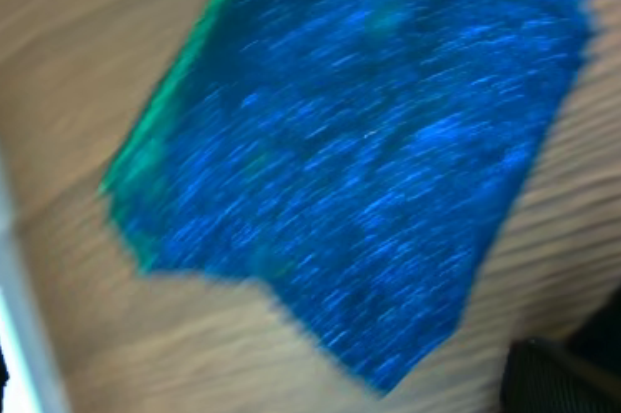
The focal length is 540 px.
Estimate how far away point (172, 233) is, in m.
0.298
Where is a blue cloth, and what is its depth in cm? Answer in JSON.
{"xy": [318, 170], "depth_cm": 27.4}
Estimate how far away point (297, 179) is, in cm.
27.7
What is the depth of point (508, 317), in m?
0.276
